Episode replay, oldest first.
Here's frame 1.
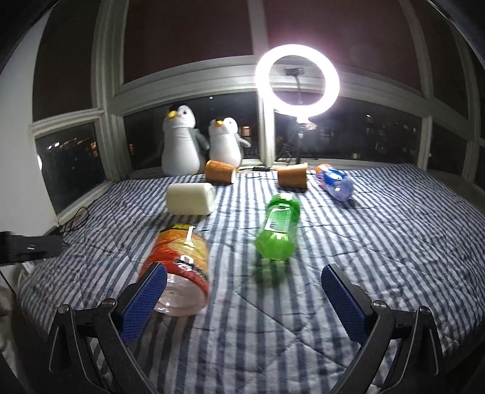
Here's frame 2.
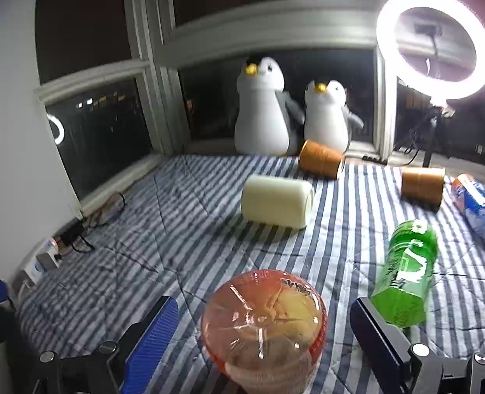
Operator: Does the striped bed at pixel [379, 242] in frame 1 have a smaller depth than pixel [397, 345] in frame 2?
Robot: No.
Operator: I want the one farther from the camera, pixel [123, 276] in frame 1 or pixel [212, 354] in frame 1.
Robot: pixel [123, 276] in frame 1
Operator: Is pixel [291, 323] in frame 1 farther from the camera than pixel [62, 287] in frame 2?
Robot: No.
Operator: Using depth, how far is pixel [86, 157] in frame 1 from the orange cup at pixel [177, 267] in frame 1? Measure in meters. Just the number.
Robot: 0.832
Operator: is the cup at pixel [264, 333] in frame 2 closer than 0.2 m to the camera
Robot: Yes.
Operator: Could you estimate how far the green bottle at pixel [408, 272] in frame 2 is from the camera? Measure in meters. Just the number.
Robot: 0.182
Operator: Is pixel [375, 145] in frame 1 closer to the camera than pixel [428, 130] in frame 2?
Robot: No.
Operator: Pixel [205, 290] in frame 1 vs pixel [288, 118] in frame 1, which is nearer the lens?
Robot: pixel [205, 290] in frame 1
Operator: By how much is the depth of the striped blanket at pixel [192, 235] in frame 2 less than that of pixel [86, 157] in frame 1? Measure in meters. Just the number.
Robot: 0.218
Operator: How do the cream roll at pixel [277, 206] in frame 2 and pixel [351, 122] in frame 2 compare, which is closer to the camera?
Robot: cream roll at pixel [277, 206] in frame 2
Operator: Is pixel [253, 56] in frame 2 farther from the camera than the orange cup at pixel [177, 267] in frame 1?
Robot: Yes.
